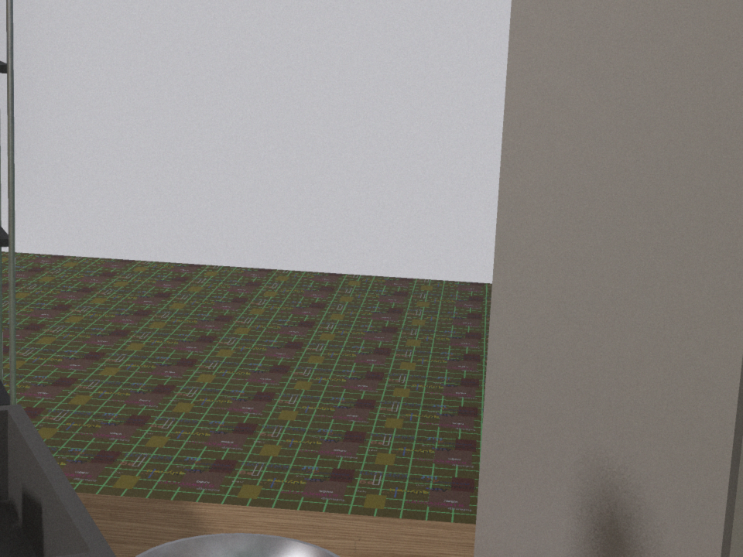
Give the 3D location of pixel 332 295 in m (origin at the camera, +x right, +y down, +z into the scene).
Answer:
(-0.143, 0.064, 4.902)

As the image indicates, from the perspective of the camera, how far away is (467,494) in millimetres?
3009

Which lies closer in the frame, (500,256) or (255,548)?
(500,256)

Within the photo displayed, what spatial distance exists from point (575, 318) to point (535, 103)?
0.391ft

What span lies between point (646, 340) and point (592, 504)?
10.0cm

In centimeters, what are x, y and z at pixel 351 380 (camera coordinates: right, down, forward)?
(-5.7, 29.2, 385.1)

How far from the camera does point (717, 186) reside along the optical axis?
1.906 feet

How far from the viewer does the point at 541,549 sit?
733mm

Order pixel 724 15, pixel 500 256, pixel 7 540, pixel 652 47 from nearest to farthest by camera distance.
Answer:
pixel 724 15, pixel 652 47, pixel 500 256, pixel 7 540

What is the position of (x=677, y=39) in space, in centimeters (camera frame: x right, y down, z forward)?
(13.8, -10.8, 60.3)

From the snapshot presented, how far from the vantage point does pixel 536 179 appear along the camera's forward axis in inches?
28.44

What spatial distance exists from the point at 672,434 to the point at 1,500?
1.961 feet

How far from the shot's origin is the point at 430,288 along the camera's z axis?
200.70 inches

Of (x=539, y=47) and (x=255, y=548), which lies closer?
(x=539, y=47)

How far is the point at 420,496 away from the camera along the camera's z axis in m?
2.986

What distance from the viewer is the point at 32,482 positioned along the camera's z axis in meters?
0.933

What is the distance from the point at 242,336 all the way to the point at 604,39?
367.1cm

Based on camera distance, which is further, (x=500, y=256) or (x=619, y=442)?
(x=500, y=256)

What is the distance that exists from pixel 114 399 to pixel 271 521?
2.619 metres

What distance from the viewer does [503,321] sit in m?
0.763

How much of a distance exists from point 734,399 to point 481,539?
26.1 centimetres

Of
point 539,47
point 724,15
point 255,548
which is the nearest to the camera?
point 724,15

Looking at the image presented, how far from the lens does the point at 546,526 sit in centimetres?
72.7
